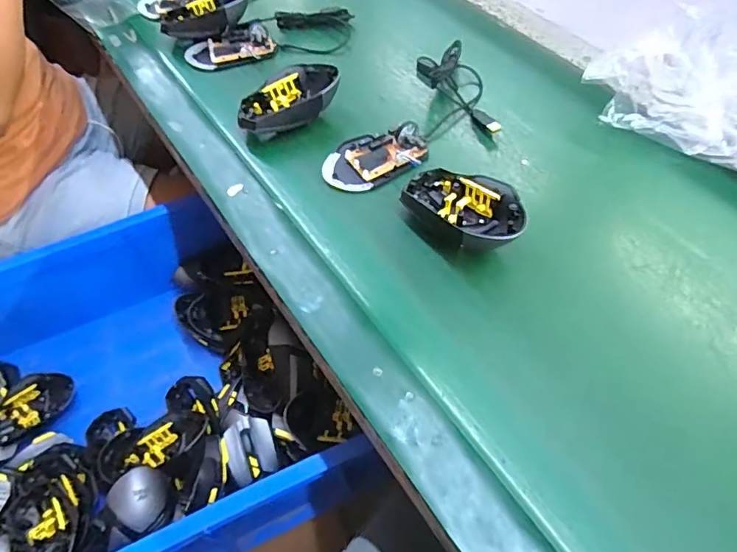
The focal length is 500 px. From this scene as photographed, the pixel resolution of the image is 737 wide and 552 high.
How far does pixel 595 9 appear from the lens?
667 mm

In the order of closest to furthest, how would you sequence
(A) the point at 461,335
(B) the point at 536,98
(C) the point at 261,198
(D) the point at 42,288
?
1. (A) the point at 461,335
2. (C) the point at 261,198
3. (B) the point at 536,98
4. (D) the point at 42,288

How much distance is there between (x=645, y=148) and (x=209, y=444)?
568 millimetres

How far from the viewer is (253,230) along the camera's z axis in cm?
47.7

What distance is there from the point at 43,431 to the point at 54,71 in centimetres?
55.5

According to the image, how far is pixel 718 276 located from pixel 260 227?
0.41 meters

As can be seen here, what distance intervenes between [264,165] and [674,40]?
1.626ft

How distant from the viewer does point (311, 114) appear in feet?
1.75

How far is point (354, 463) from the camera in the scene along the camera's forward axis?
63.7cm

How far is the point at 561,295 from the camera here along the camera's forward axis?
43.3 centimetres

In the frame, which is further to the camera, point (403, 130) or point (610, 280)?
point (403, 130)

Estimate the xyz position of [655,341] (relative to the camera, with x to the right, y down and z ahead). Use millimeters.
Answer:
(230, 53, 404)

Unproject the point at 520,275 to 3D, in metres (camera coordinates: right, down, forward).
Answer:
(0.135, 0.000, 0.448)

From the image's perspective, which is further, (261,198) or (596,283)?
(261,198)

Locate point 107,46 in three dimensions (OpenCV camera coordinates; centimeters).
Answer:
(-34.2, -30.2, 66.1)

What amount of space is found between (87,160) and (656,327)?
0.79m

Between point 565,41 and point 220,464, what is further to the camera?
point 565,41

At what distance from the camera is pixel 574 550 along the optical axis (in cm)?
32.7

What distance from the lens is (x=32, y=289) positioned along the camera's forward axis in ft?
2.40

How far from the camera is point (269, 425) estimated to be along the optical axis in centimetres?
59.9

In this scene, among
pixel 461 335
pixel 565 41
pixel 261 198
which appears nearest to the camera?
pixel 461 335

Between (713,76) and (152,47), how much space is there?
0.68 meters

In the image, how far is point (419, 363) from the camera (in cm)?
40.6
